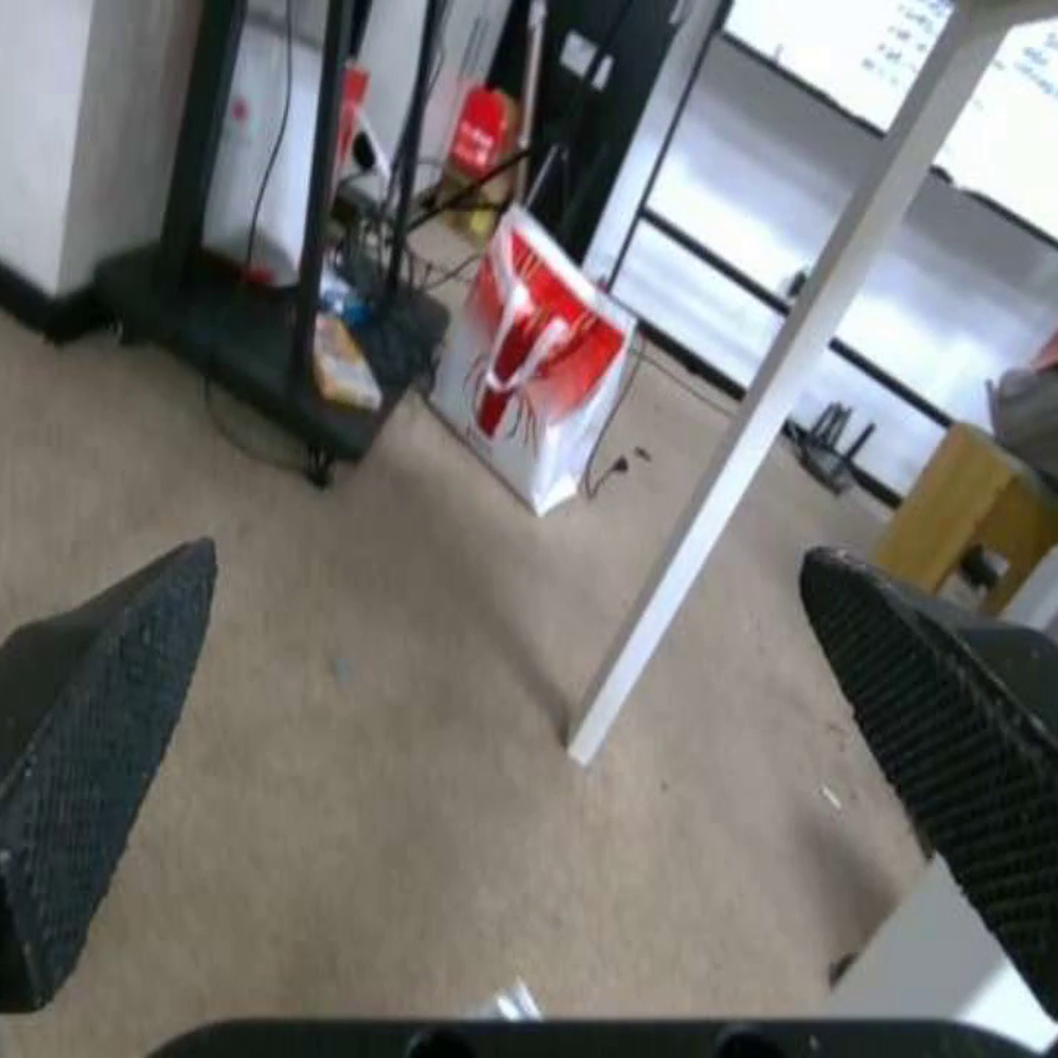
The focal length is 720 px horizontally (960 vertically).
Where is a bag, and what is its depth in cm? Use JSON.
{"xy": [538, 340], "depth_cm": 125.2}
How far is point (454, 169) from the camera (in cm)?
244.7
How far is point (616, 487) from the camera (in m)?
1.62
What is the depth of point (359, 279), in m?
1.43
